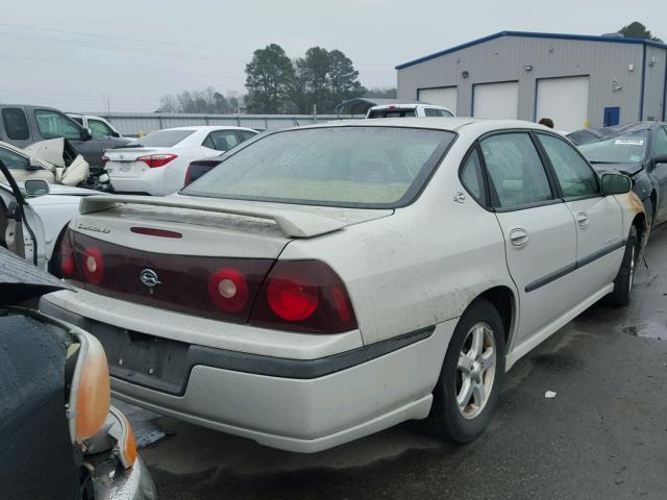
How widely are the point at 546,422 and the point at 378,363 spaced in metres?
1.44

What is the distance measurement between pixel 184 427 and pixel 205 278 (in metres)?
1.30

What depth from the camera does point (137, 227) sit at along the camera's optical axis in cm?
264

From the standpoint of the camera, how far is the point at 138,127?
84.8 ft

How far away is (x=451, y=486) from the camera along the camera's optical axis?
2723mm

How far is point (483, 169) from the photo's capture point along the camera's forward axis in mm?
3182

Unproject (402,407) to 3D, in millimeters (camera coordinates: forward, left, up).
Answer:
(2518, -281, -641)

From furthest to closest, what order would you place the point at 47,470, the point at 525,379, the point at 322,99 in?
the point at 322,99 → the point at 525,379 → the point at 47,470

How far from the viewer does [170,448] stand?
3113mm

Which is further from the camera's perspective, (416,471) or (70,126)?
(70,126)

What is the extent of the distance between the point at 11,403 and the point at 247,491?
1.66m

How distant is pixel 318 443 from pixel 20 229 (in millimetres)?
2940

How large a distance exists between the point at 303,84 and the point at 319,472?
190 feet

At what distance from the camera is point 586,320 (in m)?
5.00

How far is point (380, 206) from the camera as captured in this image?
8.96 ft

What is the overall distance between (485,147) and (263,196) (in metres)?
1.21

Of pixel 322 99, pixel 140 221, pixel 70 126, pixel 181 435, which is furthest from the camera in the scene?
pixel 322 99

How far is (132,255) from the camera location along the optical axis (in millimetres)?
2613

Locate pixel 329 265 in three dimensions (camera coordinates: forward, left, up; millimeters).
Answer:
(2244, 13, -55)

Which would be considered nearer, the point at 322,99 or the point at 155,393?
the point at 155,393

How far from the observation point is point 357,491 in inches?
106

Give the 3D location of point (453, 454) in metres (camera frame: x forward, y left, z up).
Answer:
(2.97, -0.58, -0.98)

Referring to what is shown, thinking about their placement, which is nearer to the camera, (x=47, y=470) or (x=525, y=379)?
(x=47, y=470)
